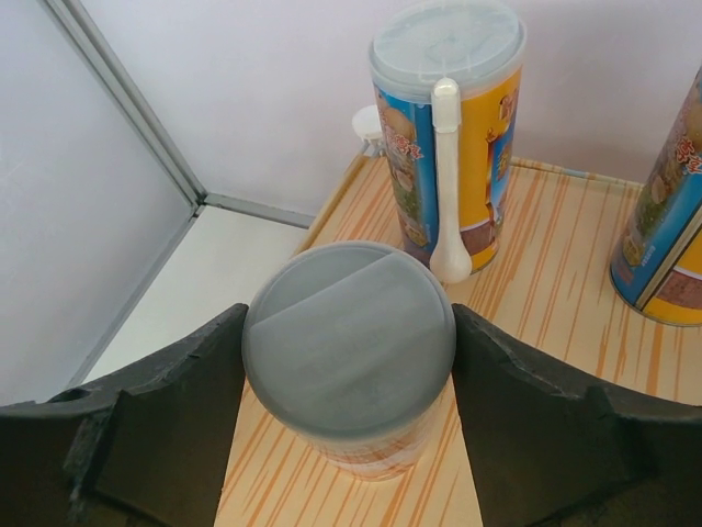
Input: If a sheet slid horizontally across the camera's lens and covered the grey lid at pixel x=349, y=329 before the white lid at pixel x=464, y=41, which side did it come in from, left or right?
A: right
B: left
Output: B
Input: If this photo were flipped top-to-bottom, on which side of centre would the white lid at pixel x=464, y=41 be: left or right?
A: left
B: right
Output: B
